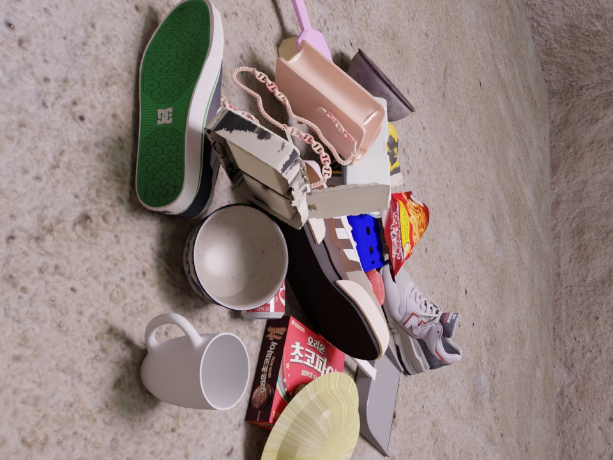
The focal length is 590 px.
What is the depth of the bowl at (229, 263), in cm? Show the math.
Opposite edges: (237, 203), (237, 311)
Actual size across the line of sight: about 11.9 cm
Size in pixels = 311 - 203 = 108 px
Distance = focal length * actual size / size in pixels = 590 * 11.9 / 108 = 65.0 cm
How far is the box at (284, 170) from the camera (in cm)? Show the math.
Opposite edges: (206, 126), (381, 211)
Actual size across the line of sight: about 19.6 cm
Size in pixels = sqrt((381 - 206)^2 + (211 - 126)^2) = 195 px
Distance = focal length * actual size / size in pixels = 590 * 19.6 / 195 = 59.3 cm
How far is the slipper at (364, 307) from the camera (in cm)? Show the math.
Opposite edges: (337, 279), (385, 347)
Actual size across the line of sight: about 13.3 cm
Size in pixels = sqrt((385 - 337)^2 + (347 - 279)^2) = 83 px
Distance = focal length * actual size / size in pixels = 590 * 13.3 / 83 = 94.5 cm
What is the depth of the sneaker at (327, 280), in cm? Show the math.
Opposite edges: (311, 219), (368, 361)
Actual size across the line of sight: about 20.7 cm
Size in pixels = sqrt((368 - 311)^2 + (361 - 219)^2) = 153 px
Distance = focal length * actual size / size in pixels = 590 * 20.7 / 153 = 79.8 cm
